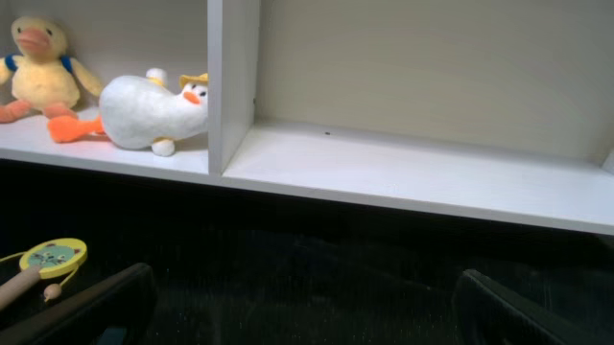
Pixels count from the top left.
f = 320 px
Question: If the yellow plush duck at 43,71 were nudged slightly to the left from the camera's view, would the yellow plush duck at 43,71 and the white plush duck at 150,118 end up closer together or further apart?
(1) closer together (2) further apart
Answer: (2) further apart

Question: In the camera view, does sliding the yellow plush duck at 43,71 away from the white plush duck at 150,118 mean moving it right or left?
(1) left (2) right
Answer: (1) left

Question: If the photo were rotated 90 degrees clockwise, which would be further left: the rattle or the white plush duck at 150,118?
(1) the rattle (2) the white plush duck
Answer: (1) the rattle

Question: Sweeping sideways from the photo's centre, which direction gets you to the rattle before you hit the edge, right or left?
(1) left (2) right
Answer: (1) left

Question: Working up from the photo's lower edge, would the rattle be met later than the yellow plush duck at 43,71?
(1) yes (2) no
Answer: (2) no

